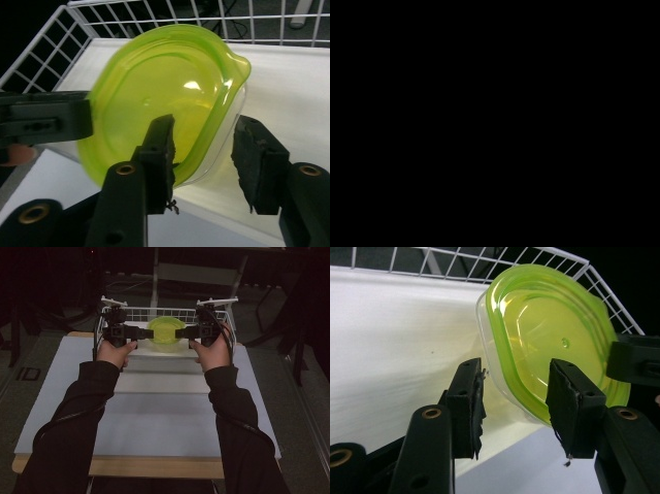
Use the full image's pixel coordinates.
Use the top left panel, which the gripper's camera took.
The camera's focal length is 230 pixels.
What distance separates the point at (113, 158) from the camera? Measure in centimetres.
around 15.7 cm
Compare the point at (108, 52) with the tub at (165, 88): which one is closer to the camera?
the tub at (165, 88)
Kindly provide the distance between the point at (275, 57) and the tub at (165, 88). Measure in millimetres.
around 112 mm
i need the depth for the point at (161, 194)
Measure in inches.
around 3.0 in
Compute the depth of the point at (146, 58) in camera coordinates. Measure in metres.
around 0.149 m
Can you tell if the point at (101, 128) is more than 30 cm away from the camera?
no
